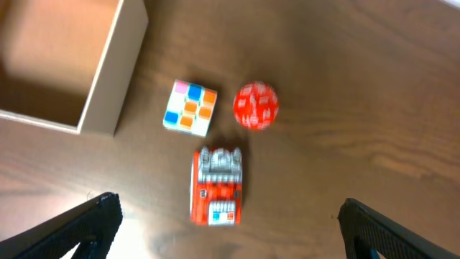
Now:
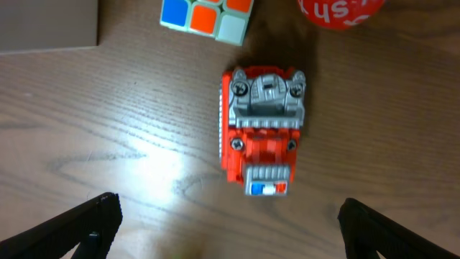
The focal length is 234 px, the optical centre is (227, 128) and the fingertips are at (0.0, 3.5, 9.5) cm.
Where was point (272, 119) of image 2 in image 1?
[223, 175]
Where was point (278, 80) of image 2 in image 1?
[226, 154]
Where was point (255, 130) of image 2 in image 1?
[213, 184]
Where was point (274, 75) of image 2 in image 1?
[223, 152]
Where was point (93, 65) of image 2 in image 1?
[108, 150]
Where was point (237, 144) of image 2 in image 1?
[203, 194]
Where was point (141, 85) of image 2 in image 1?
[139, 164]
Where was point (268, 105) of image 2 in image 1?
[221, 169]
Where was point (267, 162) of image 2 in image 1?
[221, 202]
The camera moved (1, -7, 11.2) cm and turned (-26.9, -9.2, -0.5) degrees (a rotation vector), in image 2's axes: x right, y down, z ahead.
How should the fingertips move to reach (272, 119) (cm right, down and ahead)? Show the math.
Match in image 1: (223, 175)
Lens distortion: small
With the camera's turn undone = (223, 175) rotated by (26.9, 9.2, 0.5) degrees = (262, 63)
Disparity in y = 63 - 119 = -56 px
Pixels from centre = 63 - 128 = -65 px
Depth = (focal length × move down - pixels from centre × move ahead) / disparity = (234 × (-7) - (-65) × 11.2) / (-56) = (-1638 - (-728)) / (-56) = -910 / (-56) = 16.2 cm
Right of the camera = (x - centre x) × depth / focal length = (272 - 227) × 16.2 / 234 = 3.1 cm
Down from the camera = (y - centre y) × depth / focal length = (119 - 128) × 16.2 / 234 = -0.6 cm
Offset = (right, down, depth) - fingertips = (3.1, -0.6, 16.2) - (0.0, 3.5, 9.5) = (3.1, -4.1, 6.7) cm
If I closed now, would that point be between the fingertips? no
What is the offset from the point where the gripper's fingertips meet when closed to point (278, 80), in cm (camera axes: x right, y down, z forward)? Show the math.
Match in image 1: (226, 154)
Lens distortion: small
With the camera's turn undone = (226, 154) rotated by (26.9, 9.2, 0.5) degrees = (266, 40)
Disparity in y = 40 - 80 = -40 px
Pixels from centre = 40 - 128 = -88 px
Depth = (focal length × move down - pixels from centre × move ahead) / disparity = (234 × (-7) - (-88) × 11.2) / (-40) = (-1638 - (-985.6)) / (-40) = -652.4 / (-40) = 16.3 cm
Right of the camera = (x - centre x) × depth / focal length = (278 - 227) × 16.3 / 234 = 3.6 cm
Down from the camera = (y - centre y) × depth / focal length = (80 - 128) × 16.3 / 234 = -3.3 cm
Offset = (right, down, depth) - fingertips = (3.6, -3.3, 16.3) - (0.0, 3.5, 9.5) = (3.6, -6.8, 6.8) cm
If I closed now, would that point be between the fingertips? no
